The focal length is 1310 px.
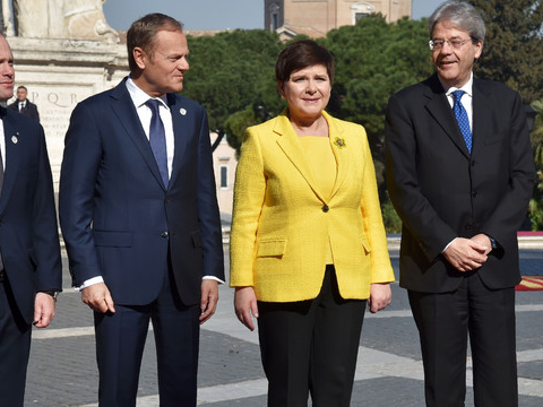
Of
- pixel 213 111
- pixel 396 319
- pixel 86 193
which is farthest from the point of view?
pixel 213 111

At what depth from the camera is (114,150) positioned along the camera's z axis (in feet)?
16.3

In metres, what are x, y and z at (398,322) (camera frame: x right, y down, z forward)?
(0.97, 0.91, 9.94)

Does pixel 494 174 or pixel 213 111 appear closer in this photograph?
pixel 494 174

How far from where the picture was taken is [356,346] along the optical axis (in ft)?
16.7

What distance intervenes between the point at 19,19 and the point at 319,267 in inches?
568

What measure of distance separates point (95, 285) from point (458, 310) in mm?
1444

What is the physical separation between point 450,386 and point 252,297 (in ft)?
2.91

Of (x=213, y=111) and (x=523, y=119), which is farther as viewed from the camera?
(x=213, y=111)

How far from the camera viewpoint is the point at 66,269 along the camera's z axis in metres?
13.6

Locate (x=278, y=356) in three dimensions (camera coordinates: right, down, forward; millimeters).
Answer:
(28, 589, 5019)

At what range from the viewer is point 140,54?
16.4ft

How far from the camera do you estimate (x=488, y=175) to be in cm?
525

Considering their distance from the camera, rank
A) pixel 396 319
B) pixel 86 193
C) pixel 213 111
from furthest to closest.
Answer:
pixel 213 111, pixel 396 319, pixel 86 193

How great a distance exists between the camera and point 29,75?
18.2 meters

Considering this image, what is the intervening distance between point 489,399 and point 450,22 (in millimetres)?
1513

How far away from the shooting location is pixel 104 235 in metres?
4.99

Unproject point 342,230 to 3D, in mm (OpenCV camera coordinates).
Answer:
(274, 103, 5070)

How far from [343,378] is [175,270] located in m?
0.77

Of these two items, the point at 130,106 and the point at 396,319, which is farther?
the point at 396,319

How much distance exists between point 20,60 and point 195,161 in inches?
533

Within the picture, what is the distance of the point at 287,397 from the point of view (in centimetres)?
500

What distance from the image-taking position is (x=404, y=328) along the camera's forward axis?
962cm
